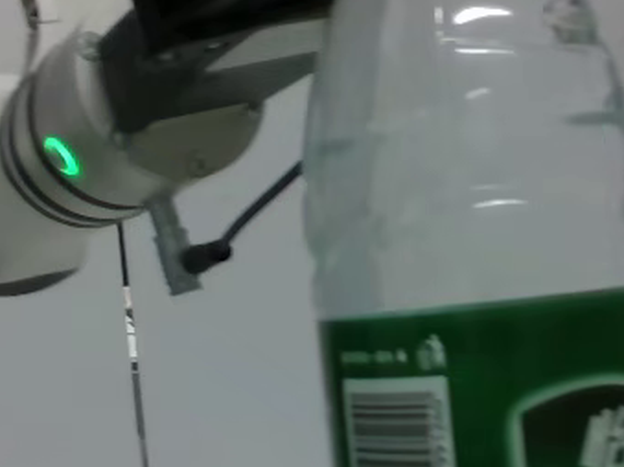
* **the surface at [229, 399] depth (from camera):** 755 millimeters
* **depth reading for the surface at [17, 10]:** 719 millimeters
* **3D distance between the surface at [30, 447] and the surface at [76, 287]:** 110 millimeters
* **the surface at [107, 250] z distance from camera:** 734 millimeters
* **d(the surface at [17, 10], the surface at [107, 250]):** 162 millimeters
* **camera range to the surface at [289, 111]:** 758 millimeters
